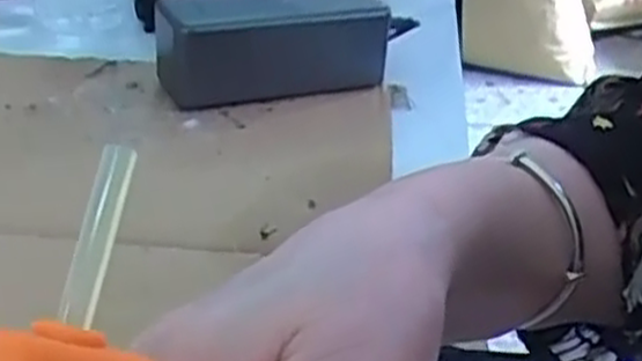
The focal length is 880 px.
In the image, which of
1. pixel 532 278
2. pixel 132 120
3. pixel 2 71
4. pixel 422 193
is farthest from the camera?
pixel 2 71

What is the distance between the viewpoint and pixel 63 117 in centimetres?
48.5

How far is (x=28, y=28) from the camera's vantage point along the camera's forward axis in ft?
2.075

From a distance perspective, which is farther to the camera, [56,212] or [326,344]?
[56,212]

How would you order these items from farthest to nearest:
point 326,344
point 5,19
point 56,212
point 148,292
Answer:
point 5,19
point 56,212
point 148,292
point 326,344

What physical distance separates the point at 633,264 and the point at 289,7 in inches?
10.90

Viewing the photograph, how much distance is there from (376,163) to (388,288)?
0.853ft

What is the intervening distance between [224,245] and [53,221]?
8.4 centimetres

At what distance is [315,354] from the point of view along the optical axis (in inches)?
7.61

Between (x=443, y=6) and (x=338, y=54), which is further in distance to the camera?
(x=443, y=6)

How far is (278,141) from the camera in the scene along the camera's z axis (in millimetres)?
472

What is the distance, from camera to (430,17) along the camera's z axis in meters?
0.675

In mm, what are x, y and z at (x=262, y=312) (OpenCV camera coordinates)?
(-13, 30, 201)

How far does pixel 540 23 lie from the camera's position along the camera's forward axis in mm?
2586

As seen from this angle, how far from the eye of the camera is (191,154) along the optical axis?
459mm

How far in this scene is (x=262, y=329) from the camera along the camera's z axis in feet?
0.650

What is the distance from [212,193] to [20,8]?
1.139 ft

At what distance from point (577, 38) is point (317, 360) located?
2.703m

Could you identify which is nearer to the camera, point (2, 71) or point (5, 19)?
point (2, 71)

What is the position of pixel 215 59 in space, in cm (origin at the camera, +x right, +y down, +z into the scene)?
(-5.9, -6.8, 49.2)

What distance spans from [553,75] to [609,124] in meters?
2.418

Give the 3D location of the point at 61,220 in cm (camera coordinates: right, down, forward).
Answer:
(-12.0, 1.9, 40.6)

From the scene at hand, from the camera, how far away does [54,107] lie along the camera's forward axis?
0.496 metres
